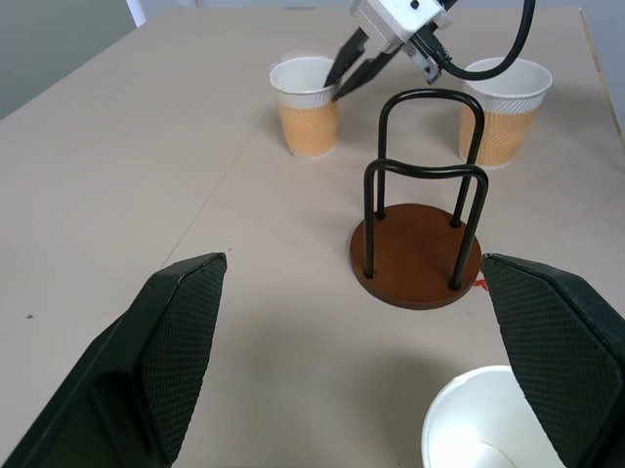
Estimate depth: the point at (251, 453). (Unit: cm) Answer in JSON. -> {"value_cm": 24.3}
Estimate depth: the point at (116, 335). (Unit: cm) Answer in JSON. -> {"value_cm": 6.4}
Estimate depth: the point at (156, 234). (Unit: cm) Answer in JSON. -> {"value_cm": 38.2}
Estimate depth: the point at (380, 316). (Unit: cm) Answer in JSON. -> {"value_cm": 29.6}
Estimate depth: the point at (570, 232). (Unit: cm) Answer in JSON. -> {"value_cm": 33.1}
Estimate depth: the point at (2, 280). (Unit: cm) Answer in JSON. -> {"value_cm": 36.9}
